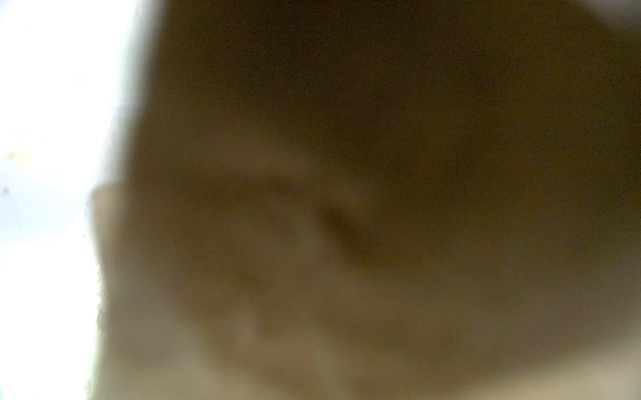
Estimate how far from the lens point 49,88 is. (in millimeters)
Estimated at 185 mm.
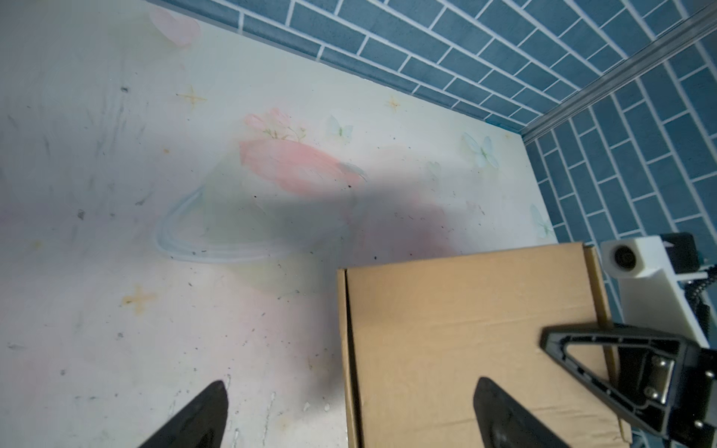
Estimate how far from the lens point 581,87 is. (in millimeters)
Estimated at 611 mm.
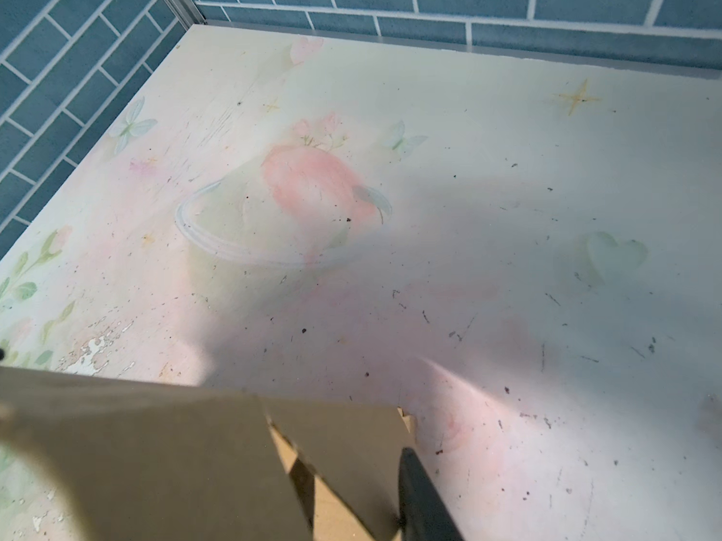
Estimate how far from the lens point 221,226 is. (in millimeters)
Estimated at 363 mm.
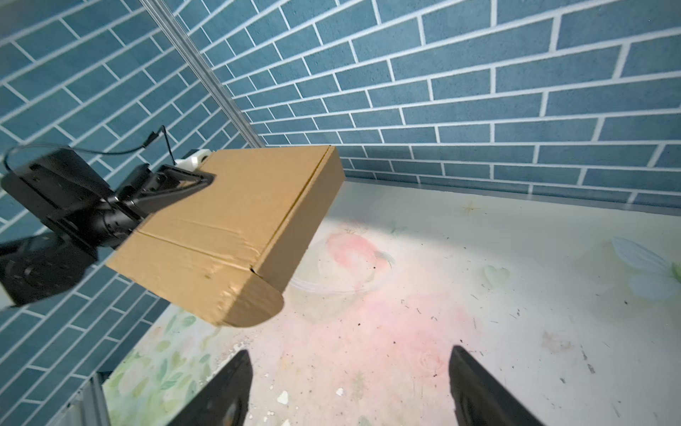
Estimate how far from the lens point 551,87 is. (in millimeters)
Estimated at 317 mm.
